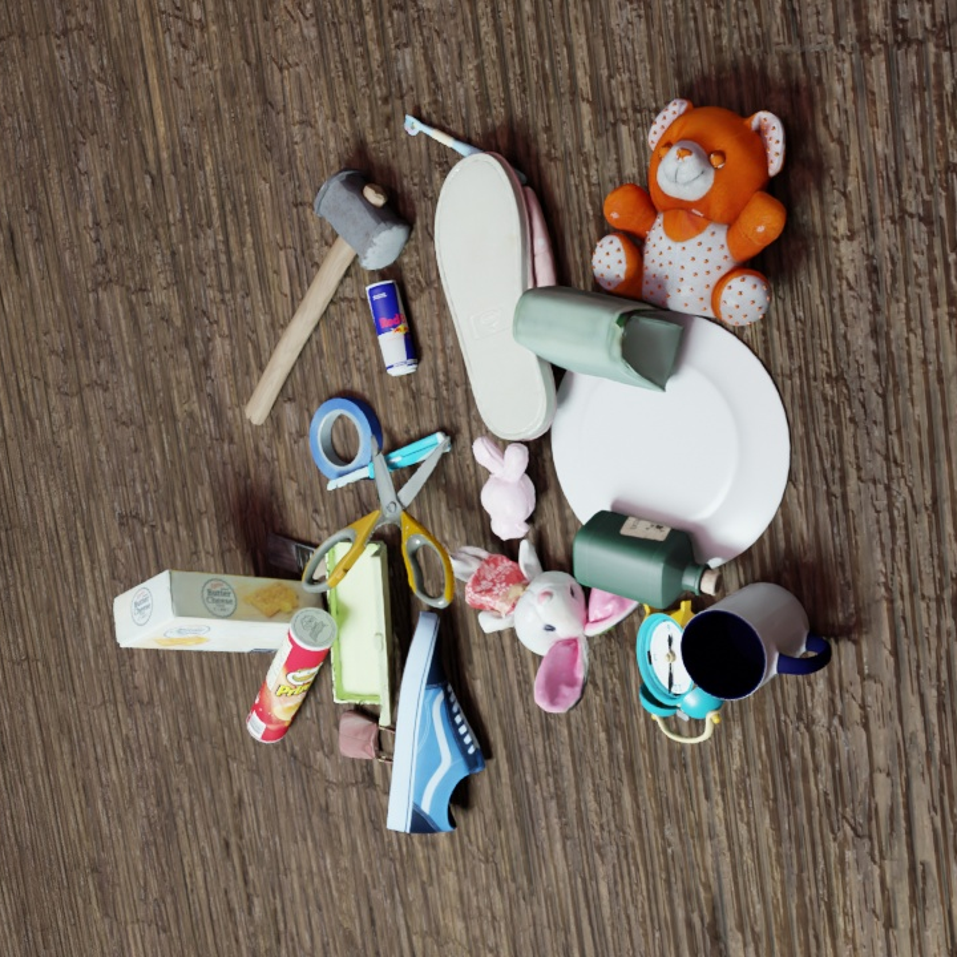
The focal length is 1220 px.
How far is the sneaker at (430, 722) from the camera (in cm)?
129.9
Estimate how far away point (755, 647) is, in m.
1.002
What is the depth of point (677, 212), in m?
0.966
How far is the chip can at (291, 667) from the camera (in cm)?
138.6
